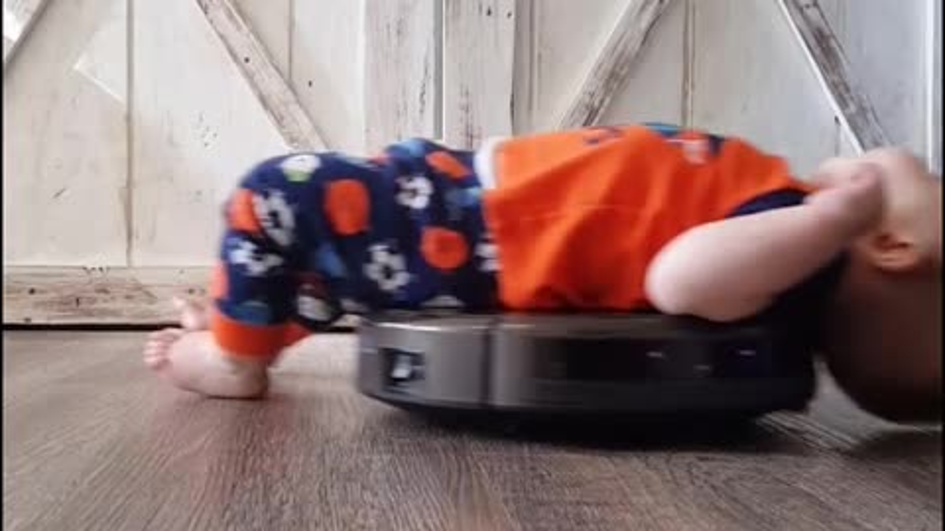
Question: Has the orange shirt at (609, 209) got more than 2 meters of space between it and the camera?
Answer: No.

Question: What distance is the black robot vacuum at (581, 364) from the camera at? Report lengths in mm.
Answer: ~1336 millimeters.

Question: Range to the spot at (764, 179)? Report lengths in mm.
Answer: ~1450 millimeters.

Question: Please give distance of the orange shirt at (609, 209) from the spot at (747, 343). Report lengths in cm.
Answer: ~16.2 centimeters.

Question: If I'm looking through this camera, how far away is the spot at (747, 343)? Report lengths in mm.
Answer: ~1359 millimeters.

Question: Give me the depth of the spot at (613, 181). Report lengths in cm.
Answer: ~145.7 centimeters.

